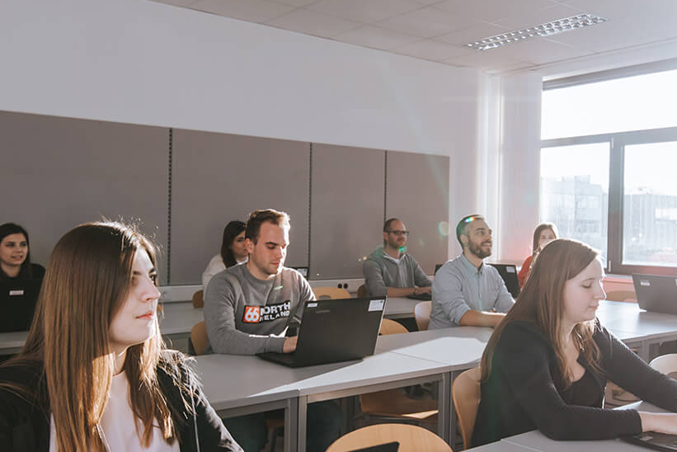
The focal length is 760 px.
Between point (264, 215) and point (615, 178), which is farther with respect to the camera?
point (615, 178)

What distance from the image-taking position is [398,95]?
712 centimetres

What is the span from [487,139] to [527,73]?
0.73 m

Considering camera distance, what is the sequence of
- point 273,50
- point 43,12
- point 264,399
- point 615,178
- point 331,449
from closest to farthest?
point 331,449 < point 264,399 < point 43,12 < point 273,50 < point 615,178

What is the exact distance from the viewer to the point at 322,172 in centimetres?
648

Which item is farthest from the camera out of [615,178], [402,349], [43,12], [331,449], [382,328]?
[615,178]

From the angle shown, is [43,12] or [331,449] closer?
[331,449]

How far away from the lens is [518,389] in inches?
84.5

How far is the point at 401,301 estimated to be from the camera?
19.2ft

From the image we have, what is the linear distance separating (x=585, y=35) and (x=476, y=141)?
1748 mm

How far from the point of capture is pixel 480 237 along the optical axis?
4.35 metres

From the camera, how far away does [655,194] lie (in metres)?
7.11

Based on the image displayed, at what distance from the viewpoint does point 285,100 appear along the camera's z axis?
6278 mm

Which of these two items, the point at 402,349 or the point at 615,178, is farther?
the point at 615,178

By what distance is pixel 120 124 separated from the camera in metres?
5.35

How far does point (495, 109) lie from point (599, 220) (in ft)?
5.08

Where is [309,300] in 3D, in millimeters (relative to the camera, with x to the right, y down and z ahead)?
(-149, 397, 3942)

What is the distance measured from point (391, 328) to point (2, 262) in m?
2.45

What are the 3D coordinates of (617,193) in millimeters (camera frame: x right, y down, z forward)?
(2655, -286, 7361)

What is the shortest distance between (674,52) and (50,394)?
259 inches

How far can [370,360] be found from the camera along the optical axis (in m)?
3.25

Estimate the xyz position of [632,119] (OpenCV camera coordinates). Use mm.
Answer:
(2745, -969, 7277)

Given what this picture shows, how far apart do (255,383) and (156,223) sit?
9.72ft
